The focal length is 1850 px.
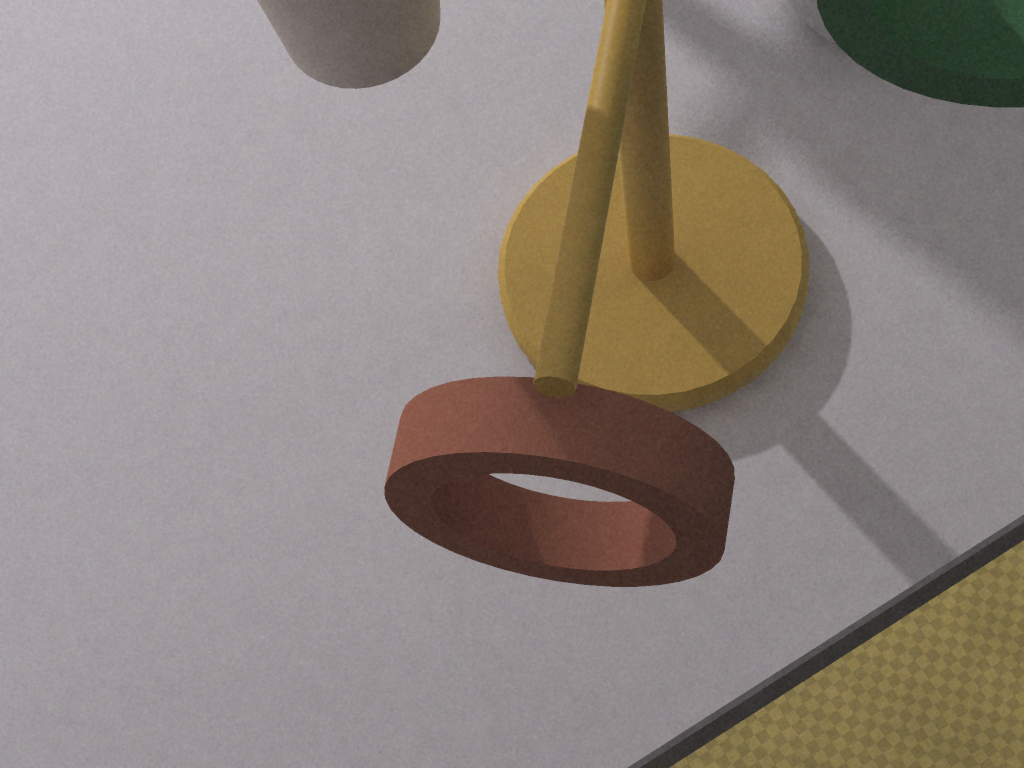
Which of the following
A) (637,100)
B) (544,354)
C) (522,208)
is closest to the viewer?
(544,354)

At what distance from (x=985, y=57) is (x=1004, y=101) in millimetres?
15

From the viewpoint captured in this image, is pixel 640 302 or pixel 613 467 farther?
pixel 640 302

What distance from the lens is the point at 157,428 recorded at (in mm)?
755

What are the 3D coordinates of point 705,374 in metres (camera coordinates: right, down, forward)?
(0.076, -0.004, 0.725)

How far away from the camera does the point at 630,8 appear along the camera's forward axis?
572mm

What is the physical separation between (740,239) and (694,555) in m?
0.216

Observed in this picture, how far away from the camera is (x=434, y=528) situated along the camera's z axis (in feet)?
1.933

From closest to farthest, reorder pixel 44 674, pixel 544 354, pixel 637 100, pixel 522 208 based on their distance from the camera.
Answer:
pixel 544 354
pixel 637 100
pixel 44 674
pixel 522 208

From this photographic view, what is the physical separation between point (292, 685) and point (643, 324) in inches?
7.73

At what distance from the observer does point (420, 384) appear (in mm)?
751

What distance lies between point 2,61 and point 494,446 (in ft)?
1.401

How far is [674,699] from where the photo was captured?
2.244 feet

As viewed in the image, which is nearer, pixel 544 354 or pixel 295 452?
pixel 544 354

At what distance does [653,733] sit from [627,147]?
0.214 meters

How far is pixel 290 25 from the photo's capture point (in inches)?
21.98

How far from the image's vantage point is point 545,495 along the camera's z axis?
0.610 metres

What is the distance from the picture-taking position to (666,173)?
2.233ft

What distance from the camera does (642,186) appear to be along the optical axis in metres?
0.681

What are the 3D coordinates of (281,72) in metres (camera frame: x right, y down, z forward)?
(-0.103, -0.139, 0.826)

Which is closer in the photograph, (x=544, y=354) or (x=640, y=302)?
(x=544, y=354)

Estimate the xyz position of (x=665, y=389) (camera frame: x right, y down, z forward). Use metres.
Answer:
(0.060, 0.002, 0.724)

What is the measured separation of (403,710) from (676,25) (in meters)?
0.326
